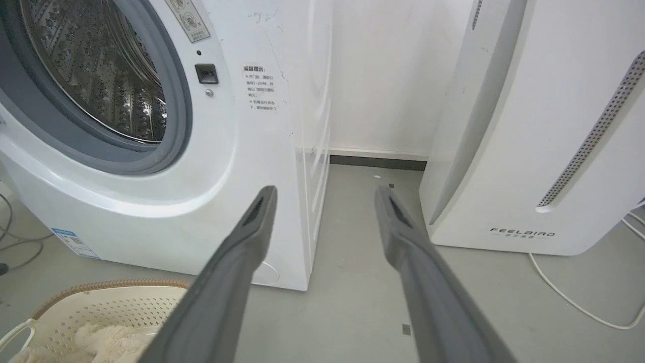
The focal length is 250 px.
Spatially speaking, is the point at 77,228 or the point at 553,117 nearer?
the point at 553,117

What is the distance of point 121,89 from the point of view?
20.22 inches

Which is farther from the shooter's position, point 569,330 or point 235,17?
point 569,330

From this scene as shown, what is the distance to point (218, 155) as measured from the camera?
13.95 inches

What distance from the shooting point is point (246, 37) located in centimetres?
23.3

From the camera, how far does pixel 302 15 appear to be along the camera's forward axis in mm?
290

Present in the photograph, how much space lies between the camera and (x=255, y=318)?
1.729ft

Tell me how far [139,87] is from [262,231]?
0.632 meters

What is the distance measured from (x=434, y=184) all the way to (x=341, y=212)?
27.6 cm

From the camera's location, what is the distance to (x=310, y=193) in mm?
457

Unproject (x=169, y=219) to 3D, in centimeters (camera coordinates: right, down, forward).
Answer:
(-27.2, 7.3, 43.8)

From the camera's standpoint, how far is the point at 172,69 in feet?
0.930

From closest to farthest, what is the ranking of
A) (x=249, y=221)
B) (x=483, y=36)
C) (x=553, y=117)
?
(x=249, y=221) → (x=553, y=117) → (x=483, y=36)

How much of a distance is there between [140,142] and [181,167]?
0.544ft

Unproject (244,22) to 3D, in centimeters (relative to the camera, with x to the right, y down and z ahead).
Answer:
(-7.1, -14.3, 22.5)

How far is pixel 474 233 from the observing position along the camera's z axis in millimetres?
590

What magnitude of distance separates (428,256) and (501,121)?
43.0 cm

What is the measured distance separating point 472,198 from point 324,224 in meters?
0.386

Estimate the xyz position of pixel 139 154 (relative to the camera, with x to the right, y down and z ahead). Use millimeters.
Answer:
(-318, -42, 426)

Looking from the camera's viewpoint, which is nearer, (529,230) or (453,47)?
(529,230)

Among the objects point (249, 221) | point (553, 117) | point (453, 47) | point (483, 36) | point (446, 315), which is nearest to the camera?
point (446, 315)

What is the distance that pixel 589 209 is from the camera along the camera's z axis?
480 mm

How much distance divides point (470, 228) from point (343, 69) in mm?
548
